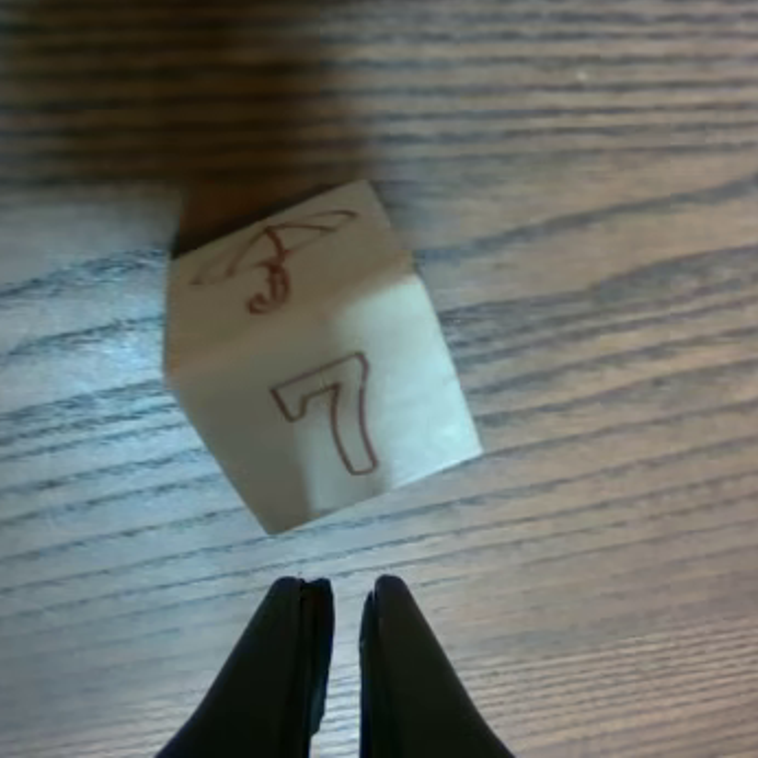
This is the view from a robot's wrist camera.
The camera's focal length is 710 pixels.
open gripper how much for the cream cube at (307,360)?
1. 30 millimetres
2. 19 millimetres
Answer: 1
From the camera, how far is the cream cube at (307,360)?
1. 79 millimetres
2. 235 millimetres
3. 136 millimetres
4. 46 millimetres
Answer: 1
